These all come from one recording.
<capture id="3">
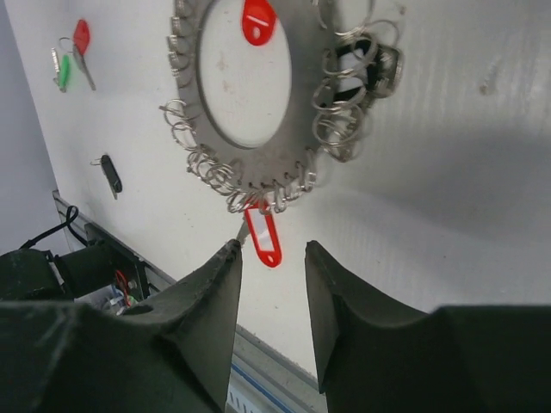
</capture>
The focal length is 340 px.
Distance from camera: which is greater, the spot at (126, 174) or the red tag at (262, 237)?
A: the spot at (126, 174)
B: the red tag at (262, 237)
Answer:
A
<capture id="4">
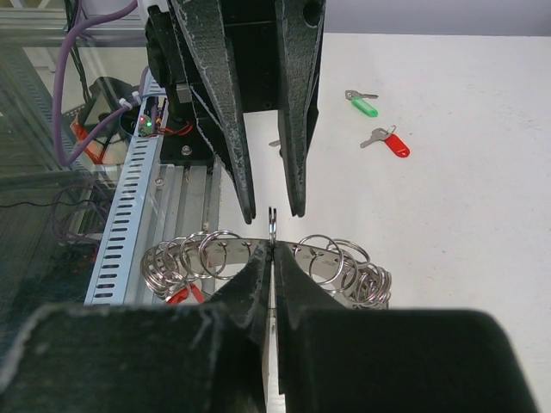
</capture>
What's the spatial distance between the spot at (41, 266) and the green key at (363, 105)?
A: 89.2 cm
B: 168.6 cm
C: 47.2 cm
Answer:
C
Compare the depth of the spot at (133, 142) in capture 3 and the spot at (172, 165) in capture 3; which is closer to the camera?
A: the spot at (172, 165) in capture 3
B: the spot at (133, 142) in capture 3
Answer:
A
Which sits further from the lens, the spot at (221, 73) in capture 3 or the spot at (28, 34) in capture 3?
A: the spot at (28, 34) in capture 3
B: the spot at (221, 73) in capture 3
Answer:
A
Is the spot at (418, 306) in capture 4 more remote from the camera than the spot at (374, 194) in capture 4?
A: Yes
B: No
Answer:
B
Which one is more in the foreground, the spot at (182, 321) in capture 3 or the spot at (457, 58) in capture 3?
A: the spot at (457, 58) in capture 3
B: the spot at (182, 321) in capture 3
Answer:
B
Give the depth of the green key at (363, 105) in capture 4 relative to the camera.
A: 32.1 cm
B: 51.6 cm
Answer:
B
